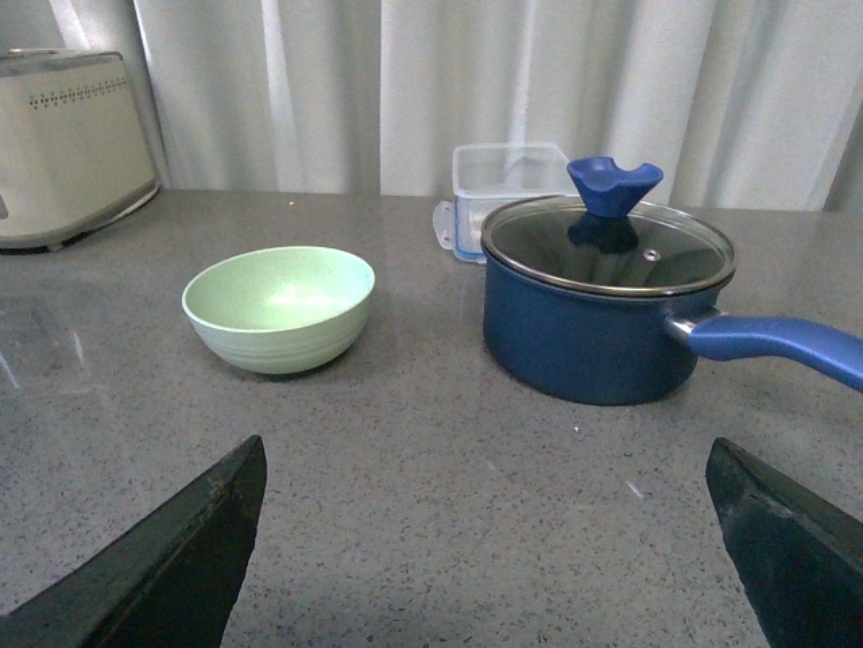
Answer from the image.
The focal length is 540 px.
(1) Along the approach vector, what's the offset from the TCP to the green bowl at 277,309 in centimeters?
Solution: 30.2 cm
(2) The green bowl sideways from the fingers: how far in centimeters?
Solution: 13.2 cm to the left
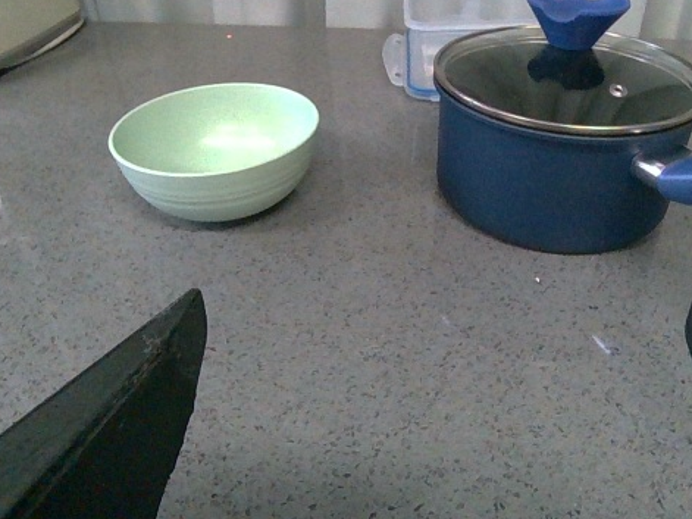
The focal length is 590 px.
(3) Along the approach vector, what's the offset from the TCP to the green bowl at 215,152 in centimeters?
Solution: 30.2 cm
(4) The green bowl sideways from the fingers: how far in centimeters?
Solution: 13.5 cm to the left
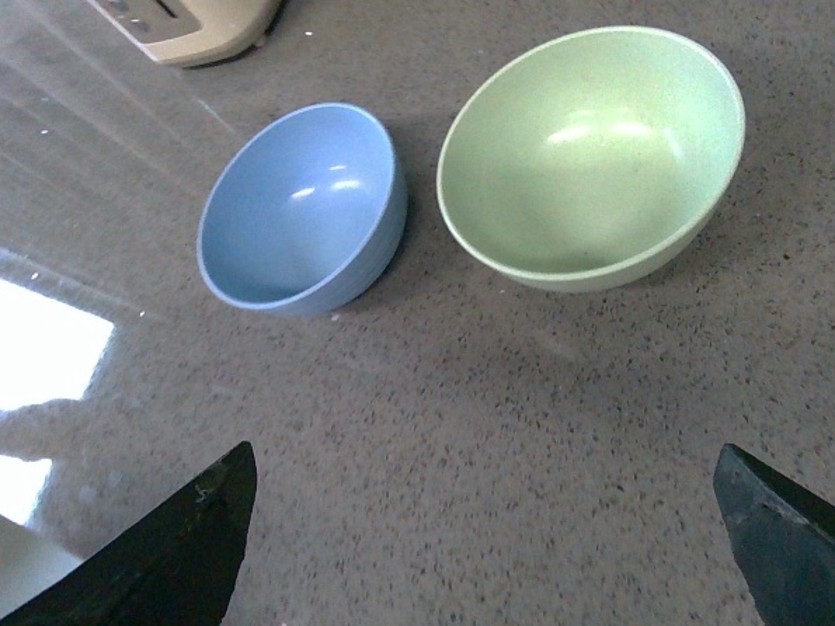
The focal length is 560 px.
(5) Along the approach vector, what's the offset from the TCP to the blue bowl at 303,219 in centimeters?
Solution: 26.9 cm
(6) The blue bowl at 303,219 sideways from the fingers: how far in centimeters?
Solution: 8.8 cm to the left
